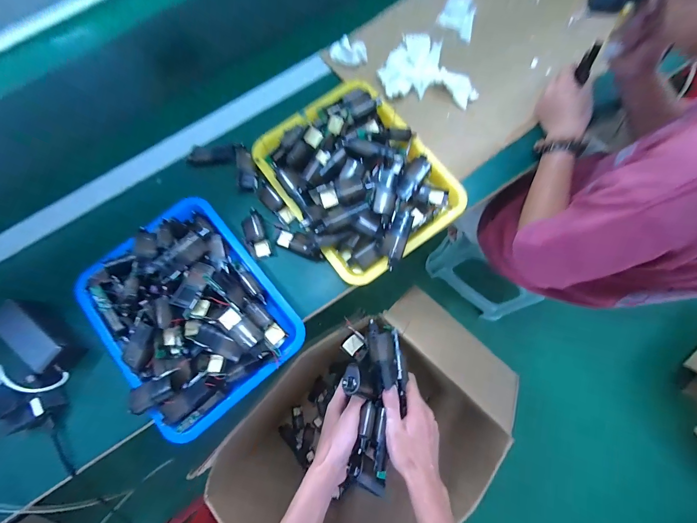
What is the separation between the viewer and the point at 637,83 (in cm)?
54.6

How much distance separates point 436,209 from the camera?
56.0 centimetres

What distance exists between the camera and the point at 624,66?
54.6cm

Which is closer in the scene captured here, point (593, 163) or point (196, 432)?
point (196, 432)

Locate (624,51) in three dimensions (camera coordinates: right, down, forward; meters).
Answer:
(0.468, -0.356, 0.524)

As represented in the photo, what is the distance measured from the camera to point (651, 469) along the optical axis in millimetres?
1108

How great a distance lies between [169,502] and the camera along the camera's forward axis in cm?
109.3

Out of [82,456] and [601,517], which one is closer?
[82,456]

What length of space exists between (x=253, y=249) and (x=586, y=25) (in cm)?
81.8

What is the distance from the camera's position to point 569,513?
1.21 meters

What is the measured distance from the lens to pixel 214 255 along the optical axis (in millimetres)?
524

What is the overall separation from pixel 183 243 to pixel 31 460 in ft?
1.68

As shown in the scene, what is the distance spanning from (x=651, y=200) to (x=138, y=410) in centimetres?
72.2

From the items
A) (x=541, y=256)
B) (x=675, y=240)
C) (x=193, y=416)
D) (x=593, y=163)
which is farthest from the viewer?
(x=593, y=163)

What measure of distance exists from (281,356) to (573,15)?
893 millimetres

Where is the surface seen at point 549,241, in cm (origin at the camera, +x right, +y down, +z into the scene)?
(31.6, -3.1, 48.7)

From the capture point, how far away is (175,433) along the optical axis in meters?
0.47

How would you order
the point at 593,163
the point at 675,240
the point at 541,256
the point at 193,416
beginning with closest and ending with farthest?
the point at 675,240 → the point at 193,416 → the point at 541,256 → the point at 593,163

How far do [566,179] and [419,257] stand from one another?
2.898 feet

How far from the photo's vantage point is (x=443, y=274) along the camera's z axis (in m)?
1.23

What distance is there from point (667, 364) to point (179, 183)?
170.4 centimetres

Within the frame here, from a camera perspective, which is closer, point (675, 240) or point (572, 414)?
point (675, 240)

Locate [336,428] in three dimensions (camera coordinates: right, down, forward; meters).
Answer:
(-0.016, 0.223, 0.412)
